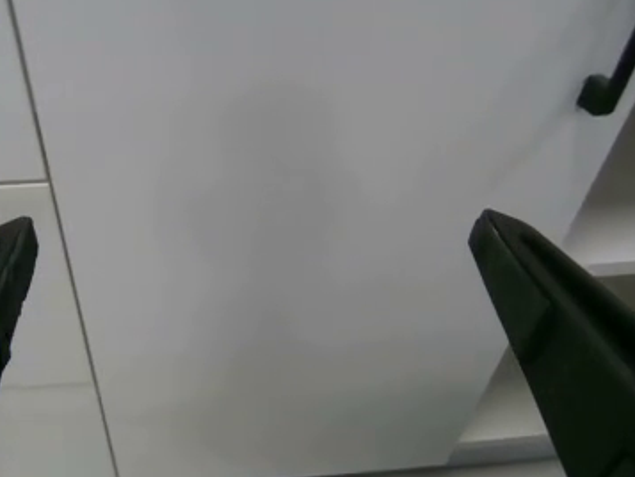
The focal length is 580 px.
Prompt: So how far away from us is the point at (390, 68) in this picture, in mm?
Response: I'd estimate 372 millimetres.

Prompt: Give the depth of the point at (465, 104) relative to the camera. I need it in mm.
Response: 401 millimetres or so.

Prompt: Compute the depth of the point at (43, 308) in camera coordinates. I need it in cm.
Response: 43.0 centimetres.

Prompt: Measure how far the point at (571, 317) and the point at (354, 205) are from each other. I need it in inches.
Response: About 13.0 inches, straight-line.

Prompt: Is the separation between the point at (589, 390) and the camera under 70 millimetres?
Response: no

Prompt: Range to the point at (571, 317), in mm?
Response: It's about 105 millimetres away.

